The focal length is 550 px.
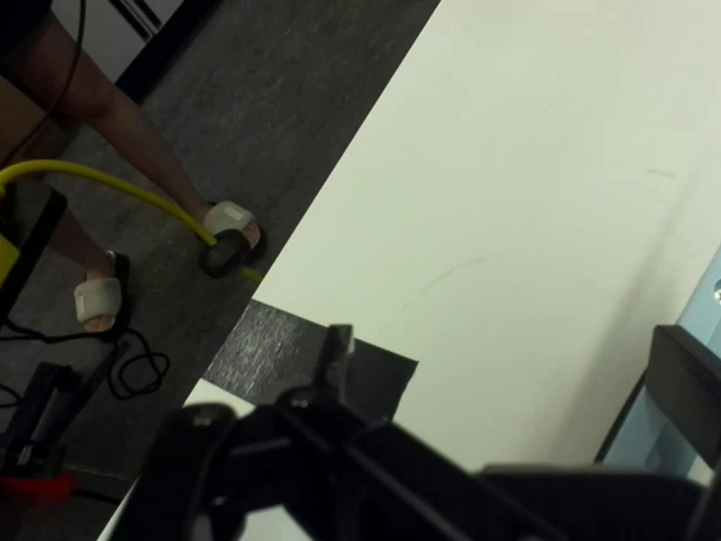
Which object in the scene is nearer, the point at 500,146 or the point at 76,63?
the point at 500,146

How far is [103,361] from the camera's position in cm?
138.1

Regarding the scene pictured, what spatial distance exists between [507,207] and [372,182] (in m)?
0.083

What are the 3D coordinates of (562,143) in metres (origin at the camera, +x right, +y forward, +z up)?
(0.104, 0.279, 0.065)

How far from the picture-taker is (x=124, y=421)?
128.5 cm

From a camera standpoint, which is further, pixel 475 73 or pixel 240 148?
pixel 240 148

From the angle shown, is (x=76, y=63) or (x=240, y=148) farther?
(x=240, y=148)

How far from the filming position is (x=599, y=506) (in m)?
0.086

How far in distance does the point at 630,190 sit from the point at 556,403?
0.353 ft

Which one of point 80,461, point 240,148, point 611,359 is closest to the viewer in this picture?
point 611,359

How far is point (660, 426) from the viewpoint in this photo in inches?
6.32

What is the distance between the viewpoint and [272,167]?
1482mm

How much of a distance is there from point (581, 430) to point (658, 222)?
3.96 inches

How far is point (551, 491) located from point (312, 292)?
0.219m

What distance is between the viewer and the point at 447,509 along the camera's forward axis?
0.077m

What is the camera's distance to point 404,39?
151.5cm

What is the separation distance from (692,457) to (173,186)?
131.9cm

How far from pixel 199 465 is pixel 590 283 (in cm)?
19.5

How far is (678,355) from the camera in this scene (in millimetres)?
137

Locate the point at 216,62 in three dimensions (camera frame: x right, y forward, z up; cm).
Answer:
(-46.2, 181.3, 67.1)

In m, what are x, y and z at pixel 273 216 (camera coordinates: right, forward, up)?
(-0.217, 1.399, 0.135)

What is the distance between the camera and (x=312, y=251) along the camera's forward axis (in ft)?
1.025

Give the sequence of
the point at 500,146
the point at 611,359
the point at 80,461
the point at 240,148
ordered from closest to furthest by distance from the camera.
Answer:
the point at 611,359 → the point at 500,146 → the point at 80,461 → the point at 240,148
